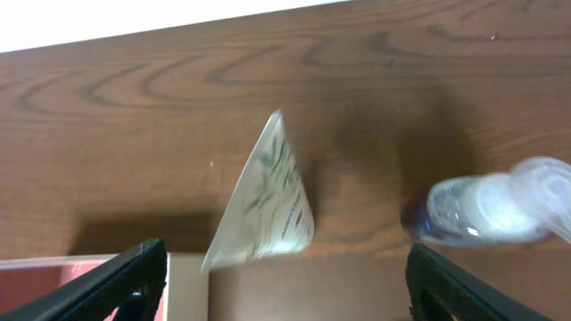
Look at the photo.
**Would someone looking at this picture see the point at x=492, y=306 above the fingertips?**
No.

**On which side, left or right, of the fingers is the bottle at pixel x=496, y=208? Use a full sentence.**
The bottle at pixel x=496, y=208 is positioned to the gripper's right.

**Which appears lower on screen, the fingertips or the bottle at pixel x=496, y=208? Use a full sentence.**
In the picture, the fingertips appear lower than the bottle at pixel x=496, y=208.

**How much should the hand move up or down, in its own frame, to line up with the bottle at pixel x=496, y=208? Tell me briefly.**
You'd move 3.3 cm down.

